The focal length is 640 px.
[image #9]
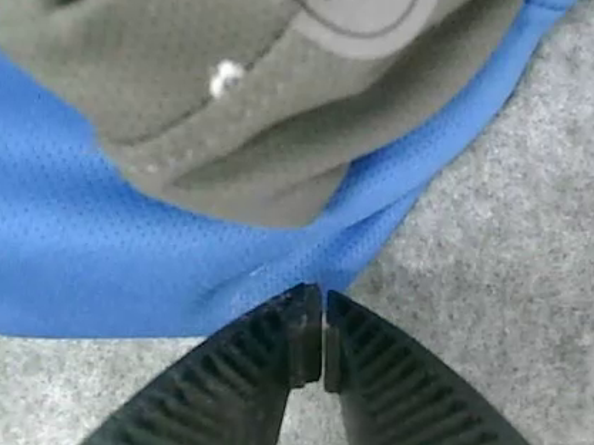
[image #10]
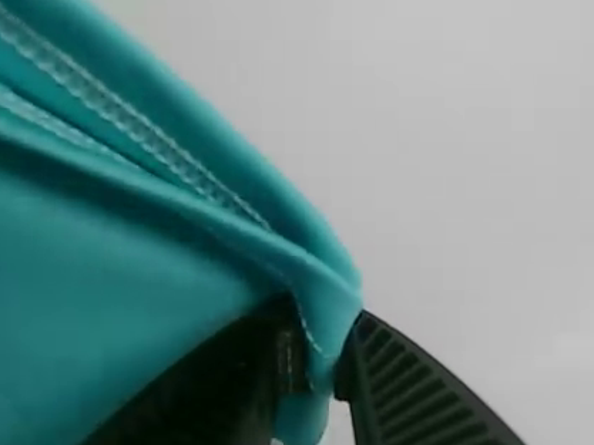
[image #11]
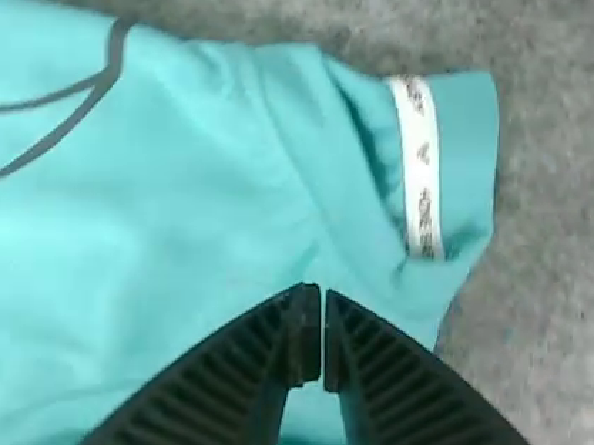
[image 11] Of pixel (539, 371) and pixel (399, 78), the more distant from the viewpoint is pixel (539, 371).
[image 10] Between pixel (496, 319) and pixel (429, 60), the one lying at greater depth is pixel (496, 319).
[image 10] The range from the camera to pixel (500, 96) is 40.9cm.
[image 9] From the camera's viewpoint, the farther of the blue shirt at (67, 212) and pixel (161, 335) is pixel (161, 335).
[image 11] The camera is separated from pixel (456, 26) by 17.1cm.
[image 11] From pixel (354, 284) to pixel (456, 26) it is 8.0cm.
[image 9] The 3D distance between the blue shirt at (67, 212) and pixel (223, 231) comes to 2.7cm.
